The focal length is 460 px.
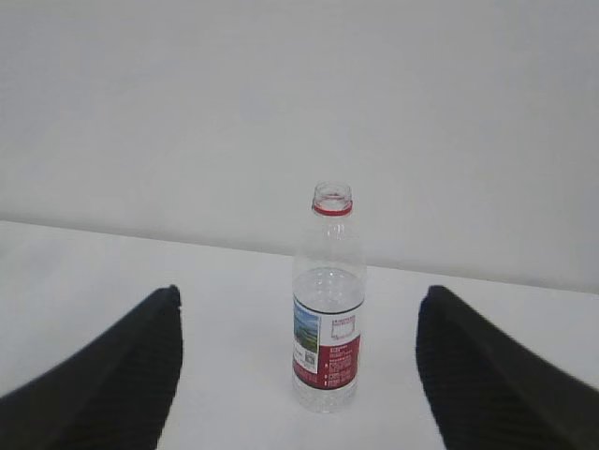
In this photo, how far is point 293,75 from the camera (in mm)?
541

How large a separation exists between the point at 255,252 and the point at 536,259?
0.369 meters

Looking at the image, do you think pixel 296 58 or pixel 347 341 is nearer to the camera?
pixel 347 341

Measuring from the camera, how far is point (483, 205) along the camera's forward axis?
0.570 metres

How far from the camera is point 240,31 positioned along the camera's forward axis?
1.738 ft

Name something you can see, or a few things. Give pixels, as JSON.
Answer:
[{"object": "water bottle", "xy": [327, 300]}]

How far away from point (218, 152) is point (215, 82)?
0.094m

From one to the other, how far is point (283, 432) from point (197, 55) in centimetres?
42.3

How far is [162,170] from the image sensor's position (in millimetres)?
651

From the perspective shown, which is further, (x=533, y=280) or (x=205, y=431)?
(x=533, y=280)

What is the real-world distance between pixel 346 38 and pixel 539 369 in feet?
1.576

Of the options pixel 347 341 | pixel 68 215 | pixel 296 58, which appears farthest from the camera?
pixel 68 215

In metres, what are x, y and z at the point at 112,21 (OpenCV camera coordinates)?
(-0.227, -0.225, 0.558)

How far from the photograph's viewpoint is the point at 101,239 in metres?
0.682

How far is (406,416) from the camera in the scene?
420 millimetres

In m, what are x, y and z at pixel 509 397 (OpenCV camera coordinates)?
(0.033, 0.030, 0.074)

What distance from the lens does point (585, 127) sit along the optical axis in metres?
0.499

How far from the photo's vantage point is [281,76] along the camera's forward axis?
1.789 feet
